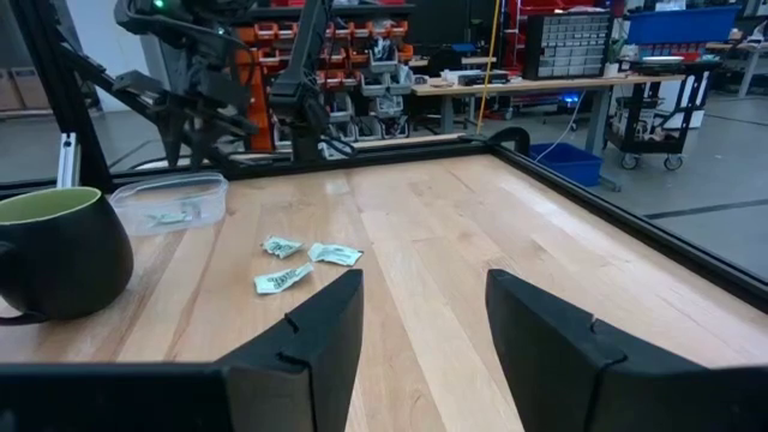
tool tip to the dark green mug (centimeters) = 35.2
